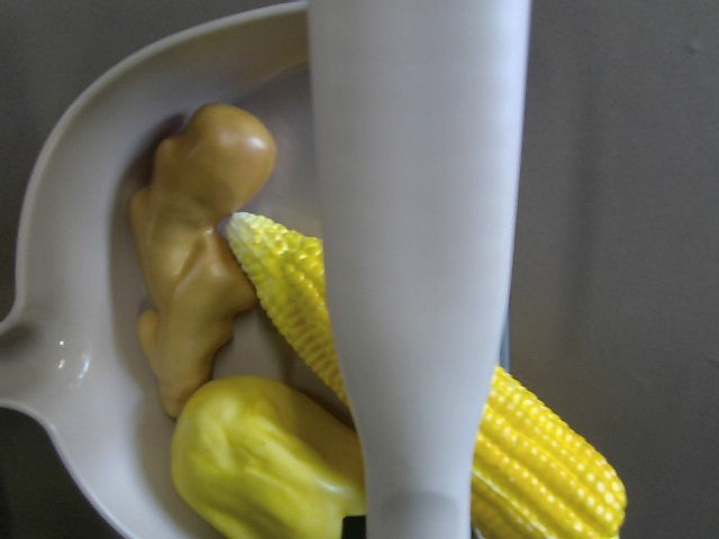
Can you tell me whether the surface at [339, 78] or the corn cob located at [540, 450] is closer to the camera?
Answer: surface at [339, 78]
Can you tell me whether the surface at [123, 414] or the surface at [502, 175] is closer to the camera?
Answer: surface at [502, 175]
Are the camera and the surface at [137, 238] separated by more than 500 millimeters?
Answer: No
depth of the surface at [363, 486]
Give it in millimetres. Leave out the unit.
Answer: 197
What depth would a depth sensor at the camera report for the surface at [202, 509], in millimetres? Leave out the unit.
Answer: 205
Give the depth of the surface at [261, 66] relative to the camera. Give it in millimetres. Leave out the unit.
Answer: 204
